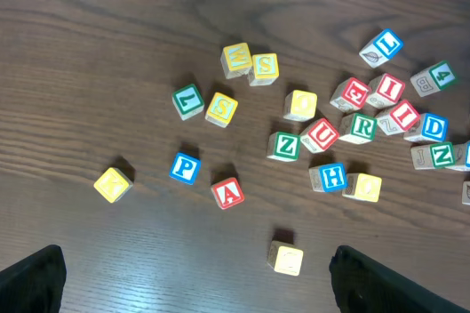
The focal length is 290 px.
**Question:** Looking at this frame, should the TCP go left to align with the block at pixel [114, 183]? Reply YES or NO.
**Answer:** YES

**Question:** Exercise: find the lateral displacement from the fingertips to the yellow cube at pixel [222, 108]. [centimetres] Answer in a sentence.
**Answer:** Seen from the wrist camera, the yellow cube at pixel [222, 108] is offset from the fingertips by 3.2 centimetres to the right.

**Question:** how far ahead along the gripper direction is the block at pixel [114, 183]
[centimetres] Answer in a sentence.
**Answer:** Looking down the gripper's axis, the fingertips are behind the block at pixel [114, 183] by 21.6 centimetres.

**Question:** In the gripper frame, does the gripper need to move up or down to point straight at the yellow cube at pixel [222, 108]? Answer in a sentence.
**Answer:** In the gripper frame, the vertical direction toward the yellow cube at pixel [222, 108] is down.

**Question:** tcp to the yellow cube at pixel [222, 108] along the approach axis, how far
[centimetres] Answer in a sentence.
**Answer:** The remaining forward travel before the fingers are even with the yellow cube at pixel [222, 108] is 26.6 centimetres.

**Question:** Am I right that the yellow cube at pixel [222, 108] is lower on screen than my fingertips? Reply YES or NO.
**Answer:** NO.

